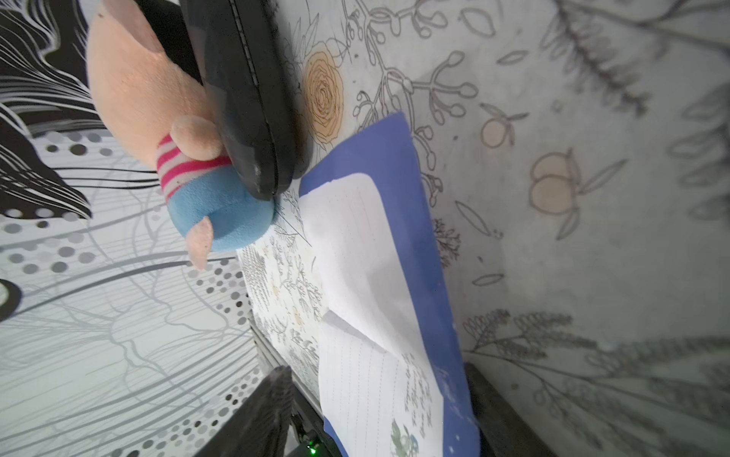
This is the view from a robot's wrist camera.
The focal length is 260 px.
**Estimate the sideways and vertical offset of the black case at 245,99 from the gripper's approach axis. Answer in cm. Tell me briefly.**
Move 6.0cm left and 8.4cm up.

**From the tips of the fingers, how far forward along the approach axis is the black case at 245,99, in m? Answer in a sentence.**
The approach depth from the fingertips to the black case at 245,99 is about 0.075m.

